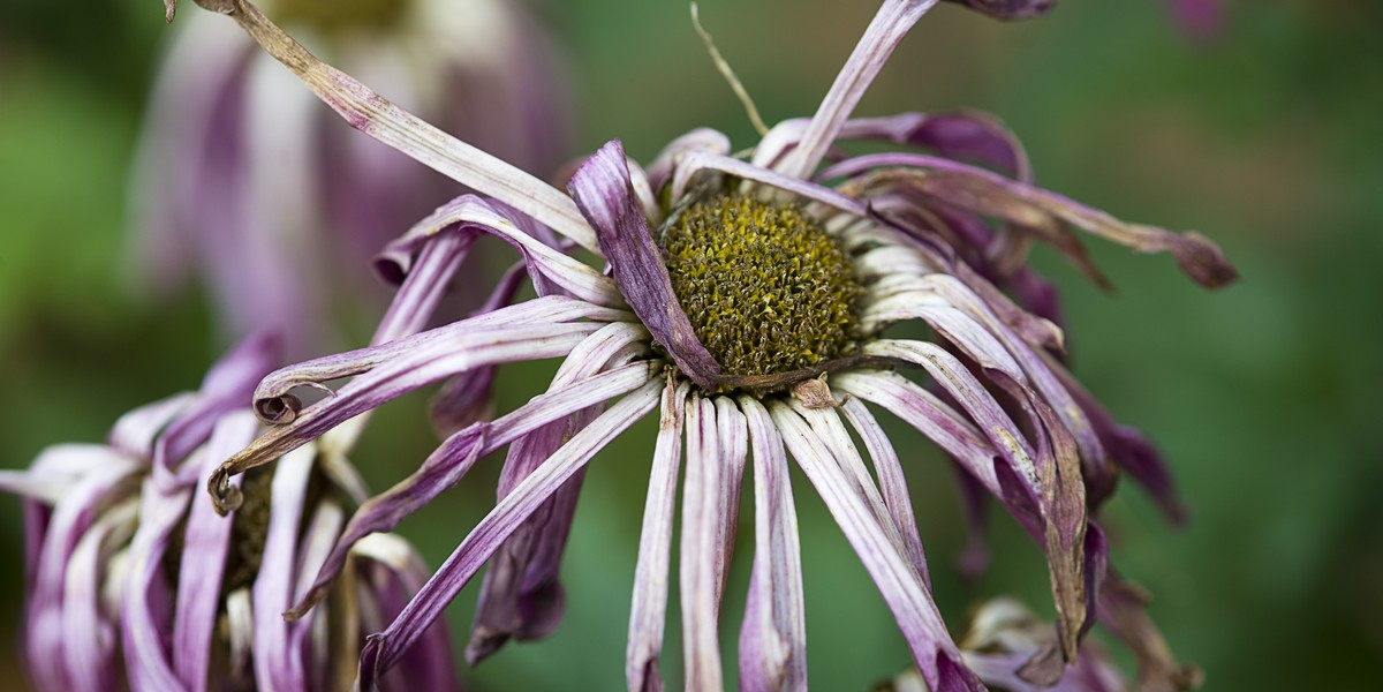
Please compute the straight-line distance between the white streaked petal at (x=499, y=532) and the shriveled petal at (x=1035, y=208). Give it in centimetres. -> 5.1cm
Please compute the straight-line distance between the point at (x=710, y=263) and the disc floret at (x=762, y=284). Give it in centimetres. -> 0.4cm
Please compute the straight-line distance between the point at (x=395, y=367) and the point at (x=778, y=525). Give it in centimetres. -> 2.9cm
For this image, determine the depth of the shriveled petal at (x=1035, y=208). Give it in centimetres. -> 16.3cm
Estimate depth: the white streaked petal at (x=499, y=532). Give it in centimetres. -> 14.1cm
